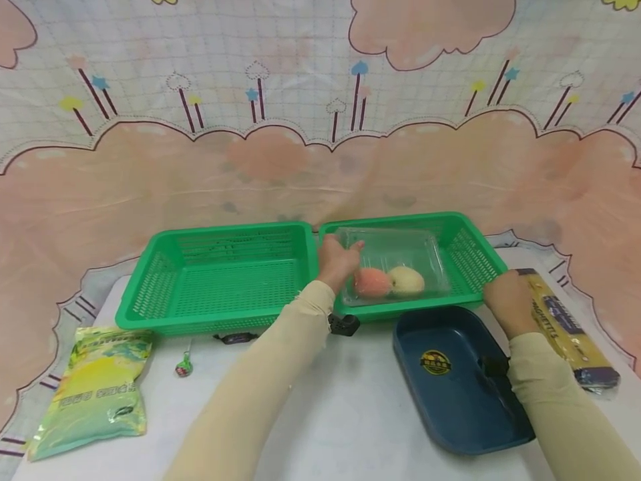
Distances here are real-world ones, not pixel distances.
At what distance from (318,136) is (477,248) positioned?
1.383ft

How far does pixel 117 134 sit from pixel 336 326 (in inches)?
18.56

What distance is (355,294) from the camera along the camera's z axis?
0.557 meters

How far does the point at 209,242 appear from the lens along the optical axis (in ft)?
2.418

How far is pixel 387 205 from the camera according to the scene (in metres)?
0.724

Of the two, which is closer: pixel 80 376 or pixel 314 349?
pixel 314 349

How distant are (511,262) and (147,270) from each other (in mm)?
823

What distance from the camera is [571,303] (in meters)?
0.660

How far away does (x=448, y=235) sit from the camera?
760 millimetres

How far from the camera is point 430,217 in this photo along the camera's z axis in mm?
712

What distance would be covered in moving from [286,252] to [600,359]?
0.635 metres

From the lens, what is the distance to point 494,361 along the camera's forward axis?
1.792 ft

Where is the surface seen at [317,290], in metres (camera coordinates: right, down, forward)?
(-0.003, 0.078, 0.455)

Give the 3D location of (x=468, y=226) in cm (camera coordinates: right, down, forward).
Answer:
(32.9, -3.3, 70.0)

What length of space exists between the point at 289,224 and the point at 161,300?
31.5 centimetres

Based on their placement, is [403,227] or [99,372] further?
[403,227]

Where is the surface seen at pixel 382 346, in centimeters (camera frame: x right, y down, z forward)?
(11.8, 22.1, 60.1)

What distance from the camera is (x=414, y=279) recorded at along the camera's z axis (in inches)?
23.37

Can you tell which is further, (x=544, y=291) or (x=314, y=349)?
(x=544, y=291)

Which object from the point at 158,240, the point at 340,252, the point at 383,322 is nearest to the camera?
the point at 340,252

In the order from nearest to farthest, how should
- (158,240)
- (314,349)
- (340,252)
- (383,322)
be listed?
(314,349) → (340,252) → (383,322) → (158,240)

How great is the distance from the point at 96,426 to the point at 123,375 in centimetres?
7.9

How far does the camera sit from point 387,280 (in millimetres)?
618
